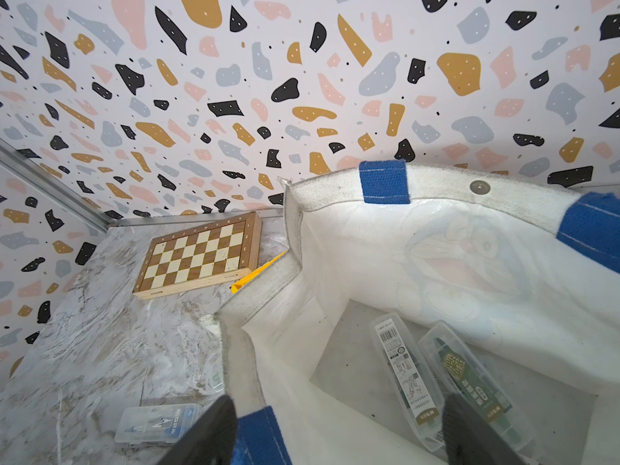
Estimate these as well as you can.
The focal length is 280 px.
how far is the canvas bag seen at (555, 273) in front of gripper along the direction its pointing ~0.109 m
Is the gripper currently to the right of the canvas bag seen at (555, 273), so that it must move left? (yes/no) No
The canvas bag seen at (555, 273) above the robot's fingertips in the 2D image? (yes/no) Yes
